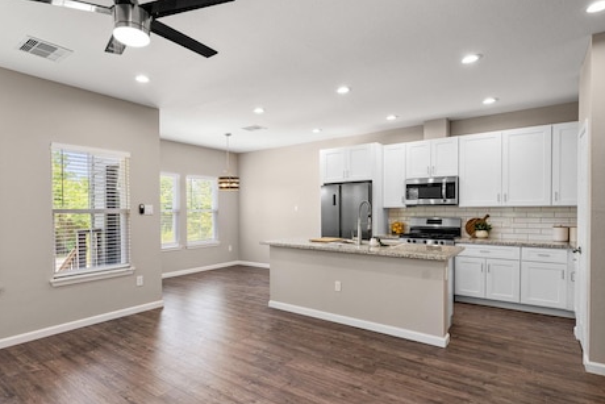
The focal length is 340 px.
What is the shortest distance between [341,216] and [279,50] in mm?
3681

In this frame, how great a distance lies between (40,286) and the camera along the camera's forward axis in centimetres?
336

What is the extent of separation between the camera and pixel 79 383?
2.47 m

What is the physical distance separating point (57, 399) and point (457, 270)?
16.4 ft

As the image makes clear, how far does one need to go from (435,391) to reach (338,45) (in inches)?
115

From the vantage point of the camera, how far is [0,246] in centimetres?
309

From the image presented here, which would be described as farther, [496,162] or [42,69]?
[496,162]

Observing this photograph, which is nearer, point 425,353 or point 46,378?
point 46,378

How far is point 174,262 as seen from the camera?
680cm

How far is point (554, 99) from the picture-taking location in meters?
4.90

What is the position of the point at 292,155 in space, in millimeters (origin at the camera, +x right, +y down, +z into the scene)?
(-277, -1034, 7737)

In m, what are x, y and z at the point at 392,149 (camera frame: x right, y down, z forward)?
(1.50, -0.89, 6.02)

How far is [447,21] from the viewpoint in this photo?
277cm

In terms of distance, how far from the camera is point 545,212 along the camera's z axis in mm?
5184

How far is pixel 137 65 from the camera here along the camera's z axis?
324cm

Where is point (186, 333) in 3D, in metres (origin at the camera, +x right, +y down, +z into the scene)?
(-1.31, 1.47, 3.58)

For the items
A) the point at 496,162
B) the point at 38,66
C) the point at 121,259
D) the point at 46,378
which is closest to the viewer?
the point at 46,378

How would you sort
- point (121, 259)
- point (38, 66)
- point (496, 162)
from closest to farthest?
1. point (38, 66)
2. point (121, 259)
3. point (496, 162)

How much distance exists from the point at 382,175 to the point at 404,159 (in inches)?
17.8

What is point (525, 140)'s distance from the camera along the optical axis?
16.3 ft

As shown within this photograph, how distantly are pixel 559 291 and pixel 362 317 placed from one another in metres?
2.57

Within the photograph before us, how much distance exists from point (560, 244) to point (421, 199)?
1.83 m

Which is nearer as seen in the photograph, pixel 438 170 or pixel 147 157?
pixel 147 157
